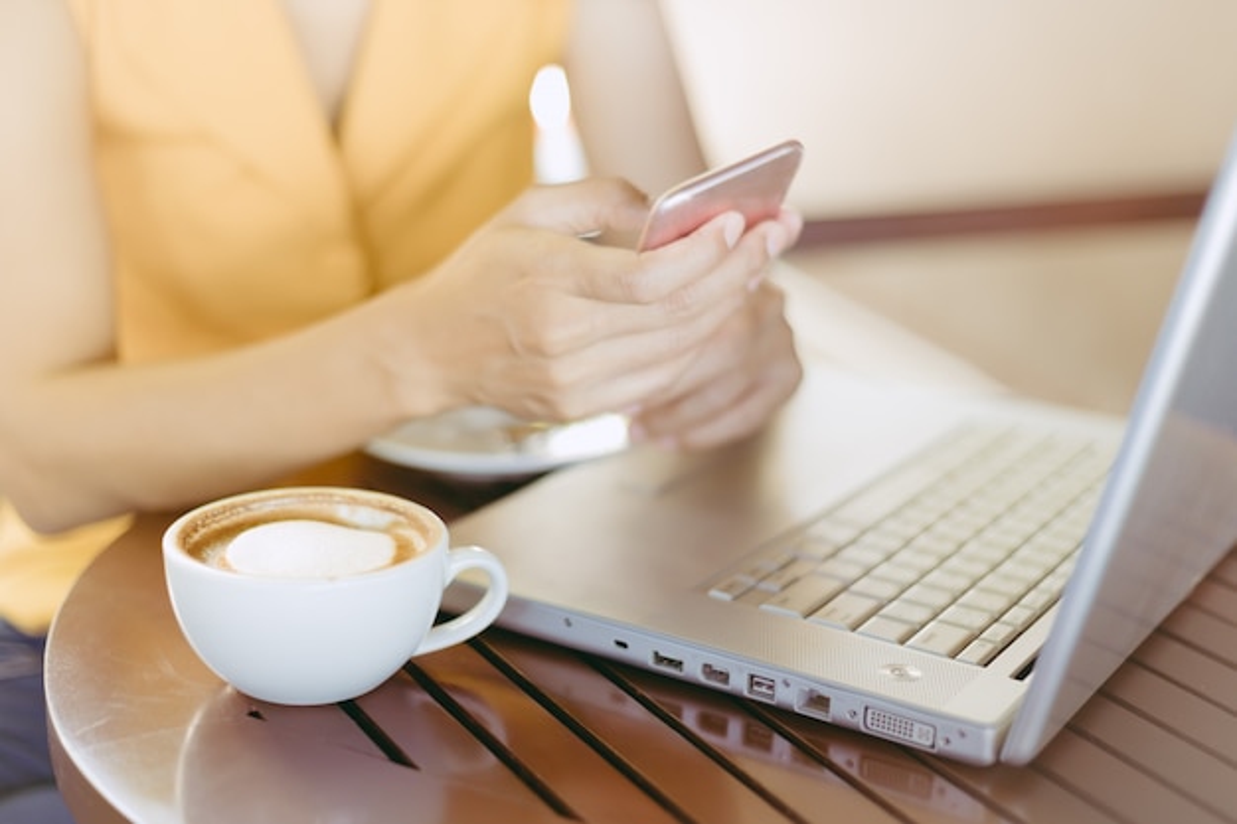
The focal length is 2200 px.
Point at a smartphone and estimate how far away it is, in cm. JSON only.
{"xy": [724, 194], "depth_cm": 92.1}
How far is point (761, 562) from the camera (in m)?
0.940
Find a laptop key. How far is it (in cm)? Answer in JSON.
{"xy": [803, 595], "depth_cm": 90.3}
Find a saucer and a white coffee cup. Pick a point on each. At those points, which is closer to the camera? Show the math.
Saucer: at (498, 443), depth ≈ 108.9 cm
White coffee cup: at (317, 589), depth ≈ 79.9 cm
Comparison: 79.9 < 108.9
Answer: white coffee cup
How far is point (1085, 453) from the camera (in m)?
1.087
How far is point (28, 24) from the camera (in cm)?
108.0
